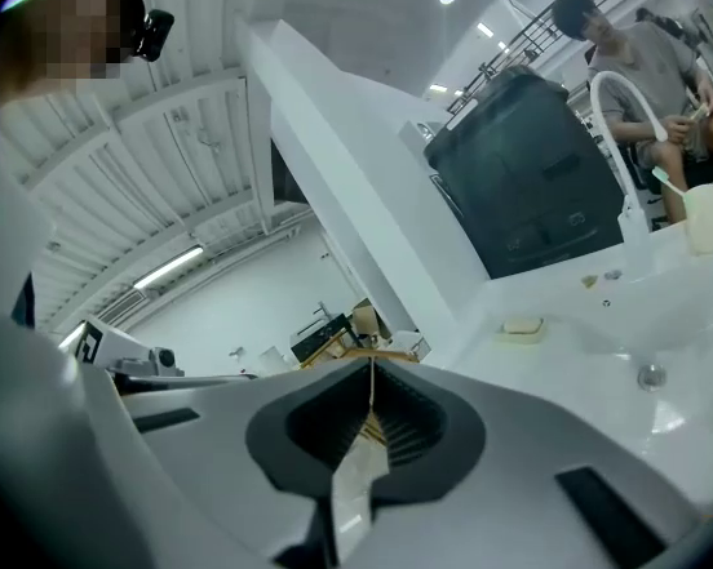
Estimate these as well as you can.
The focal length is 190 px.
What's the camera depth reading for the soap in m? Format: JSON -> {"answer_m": 0.34}
